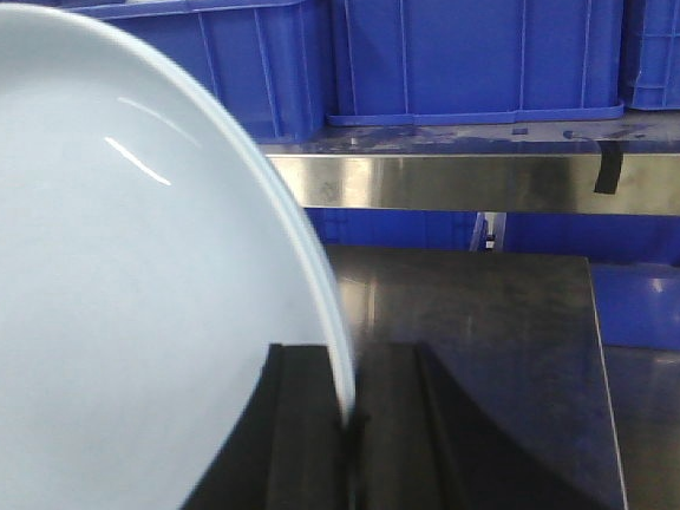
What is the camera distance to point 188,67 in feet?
2.184

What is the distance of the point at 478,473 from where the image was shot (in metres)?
0.075

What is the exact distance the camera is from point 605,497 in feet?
1.129

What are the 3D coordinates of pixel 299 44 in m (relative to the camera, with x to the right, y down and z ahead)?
(-0.045, -0.232, 0.634)

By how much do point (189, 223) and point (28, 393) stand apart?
6.5cm

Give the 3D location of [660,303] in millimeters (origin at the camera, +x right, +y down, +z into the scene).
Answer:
(548, 83, 1007)

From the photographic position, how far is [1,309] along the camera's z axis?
160 mm

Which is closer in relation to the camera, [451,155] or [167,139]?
[167,139]

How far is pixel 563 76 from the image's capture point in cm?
64.4

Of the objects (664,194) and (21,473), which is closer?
(21,473)

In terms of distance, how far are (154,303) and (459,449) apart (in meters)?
0.093

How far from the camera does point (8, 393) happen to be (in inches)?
6.31

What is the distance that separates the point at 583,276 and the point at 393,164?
0.677 ft

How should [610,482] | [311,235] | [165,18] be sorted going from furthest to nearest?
[165,18] → [610,482] → [311,235]

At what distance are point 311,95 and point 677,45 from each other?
0.388 meters

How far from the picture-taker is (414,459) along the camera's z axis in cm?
8.6

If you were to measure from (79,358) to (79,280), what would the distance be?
0.066 ft

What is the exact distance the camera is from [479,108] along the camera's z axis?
26.91 inches

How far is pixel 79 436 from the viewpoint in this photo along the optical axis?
0.155 metres

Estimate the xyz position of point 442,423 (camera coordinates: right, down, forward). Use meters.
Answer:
(0.015, 0.025, 0.087)

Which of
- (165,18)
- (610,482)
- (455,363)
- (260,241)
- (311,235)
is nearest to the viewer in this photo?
(311,235)

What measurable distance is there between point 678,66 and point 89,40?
2.078 ft

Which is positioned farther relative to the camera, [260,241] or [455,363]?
[455,363]
